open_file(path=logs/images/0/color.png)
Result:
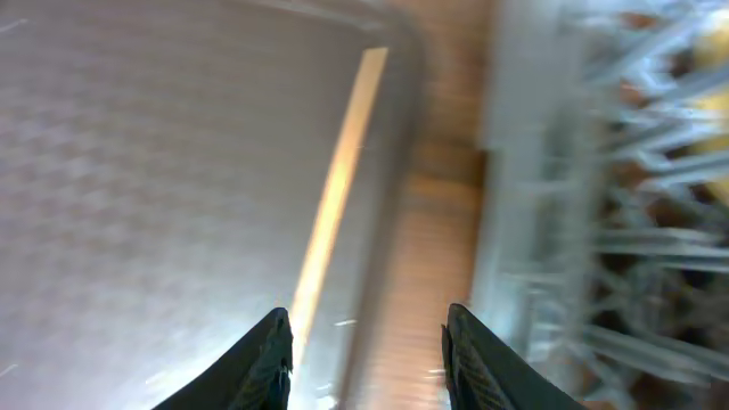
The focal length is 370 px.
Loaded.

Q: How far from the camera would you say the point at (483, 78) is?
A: Depth: 25.2 cm.
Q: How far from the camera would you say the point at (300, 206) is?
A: Its depth is about 23.4 cm.
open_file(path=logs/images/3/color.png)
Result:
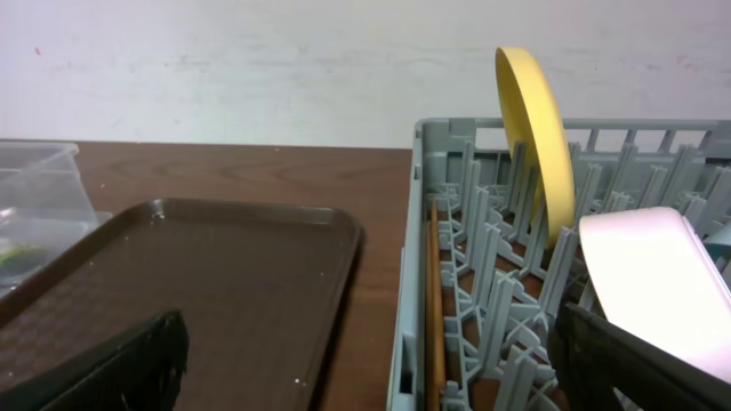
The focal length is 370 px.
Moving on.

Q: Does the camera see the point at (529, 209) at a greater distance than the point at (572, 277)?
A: Yes
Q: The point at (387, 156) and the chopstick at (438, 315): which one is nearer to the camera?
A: Pretty sure it's the chopstick at (438, 315).
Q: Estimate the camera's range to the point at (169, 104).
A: 63.9 cm, roughly.
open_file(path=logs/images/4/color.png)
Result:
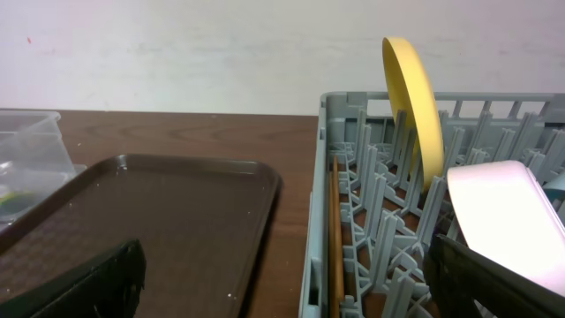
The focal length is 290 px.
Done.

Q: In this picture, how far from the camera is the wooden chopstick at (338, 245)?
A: That's 28.2 cm.
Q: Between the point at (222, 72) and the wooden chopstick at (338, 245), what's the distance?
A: About 44.1 cm, straight-line.
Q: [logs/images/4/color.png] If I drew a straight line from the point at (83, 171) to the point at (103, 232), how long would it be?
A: Close to 14.9 cm.
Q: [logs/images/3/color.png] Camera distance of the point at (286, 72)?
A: Looks like 57.4 cm.
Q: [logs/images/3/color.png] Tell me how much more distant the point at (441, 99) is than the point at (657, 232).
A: I'd say 34.5 cm.
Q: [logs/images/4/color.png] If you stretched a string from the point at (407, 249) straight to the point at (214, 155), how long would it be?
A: About 32.8 cm.
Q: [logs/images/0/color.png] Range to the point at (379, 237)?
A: Roughly 23.4 cm.
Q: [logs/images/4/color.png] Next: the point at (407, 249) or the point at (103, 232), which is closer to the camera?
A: Closer: the point at (407, 249)
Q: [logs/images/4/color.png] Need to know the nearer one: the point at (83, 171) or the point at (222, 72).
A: The nearer one is the point at (83, 171).
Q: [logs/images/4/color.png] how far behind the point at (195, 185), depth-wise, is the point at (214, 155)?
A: About 7.8 cm further away.
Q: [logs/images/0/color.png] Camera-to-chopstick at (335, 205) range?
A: Approximately 23.4 cm.
